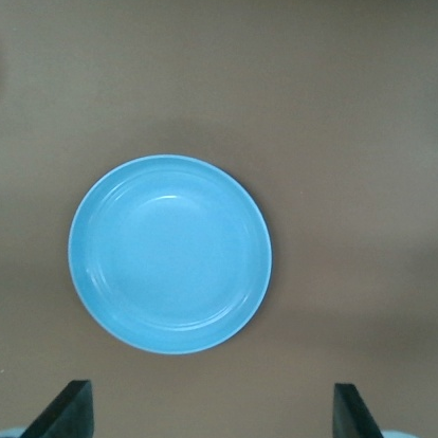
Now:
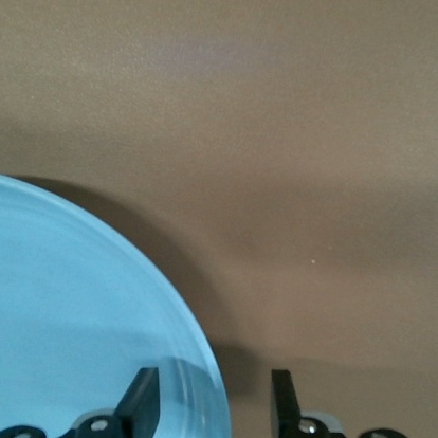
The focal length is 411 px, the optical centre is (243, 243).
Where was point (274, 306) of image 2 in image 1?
[285, 210]
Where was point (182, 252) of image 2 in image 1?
[249, 189]
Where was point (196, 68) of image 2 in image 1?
[254, 119]
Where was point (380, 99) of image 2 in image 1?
[323, 129]
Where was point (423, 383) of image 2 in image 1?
[347, 243]
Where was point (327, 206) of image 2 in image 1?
[305, 169]
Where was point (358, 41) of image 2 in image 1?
[313, 108]
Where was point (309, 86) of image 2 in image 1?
[296, 124]
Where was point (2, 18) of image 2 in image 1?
[184, 102]
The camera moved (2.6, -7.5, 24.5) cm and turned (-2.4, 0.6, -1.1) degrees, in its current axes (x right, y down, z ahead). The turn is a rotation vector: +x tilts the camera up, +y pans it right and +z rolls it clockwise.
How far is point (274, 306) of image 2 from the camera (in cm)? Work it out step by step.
Same point in image 1: (285, 210)
Lens distortion: small
Without the rotation = (285, 210) rotated by (2.4, -0.6, 1.1) degrees = (282, 193)
Shift in y = 193 − 306 = -113 px
Pixels from centre = 193 − 243 = -50 px
Depth = (focal length × move down − pixels from centre × move ahead) ÷ shift = (411 × (-7.5) − (-50) × 24.5) ÷ (-113) = (-3082.5 − (-1225)) ÷ (-113) = -1857.5 ÷ (-113) = 16.4 cm
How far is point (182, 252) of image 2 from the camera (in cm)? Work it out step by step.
Same point in image 1: (249, 189)
Lens distortion: small
Without the rotation = (249, 189) rotated by (2.4, -0.6, 1.1) degrees = (246, 171)
Shift in y = 171 − 252 = -81 px
Pixels from centre = 171 − 243 = -72 px
Depth = (focal length × move down − pixels from centre × move ahead) ÷ shift = (411 × (-7.5) − (-72) × 24.5) ÷ (-81) = (-3082.5 − (-1764)) ÷ (-81) = -1318.5 ÷ (-81) = 16.3 cm
